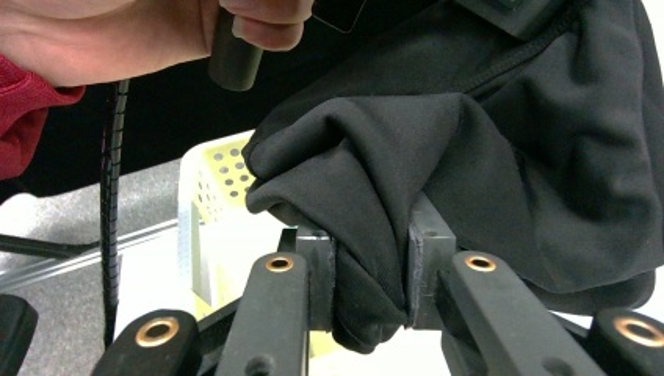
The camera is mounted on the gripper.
> Which has the lower depth value, the spot at (417, 361) or the spot at (86, 165)?
spot at (417, 361)
> Which has the lower depth value, the spot at (188, 237) or the spot at (572, 35)?
spot at (572, 35)
> Which has the lower depth value, the spot at (365, 332) or the spot at (479, 152)?
spot at (365, 332)
> How much distance separates the camera from the spot at (235, 118)? (in centimeters) Leave out the unit.
119.1
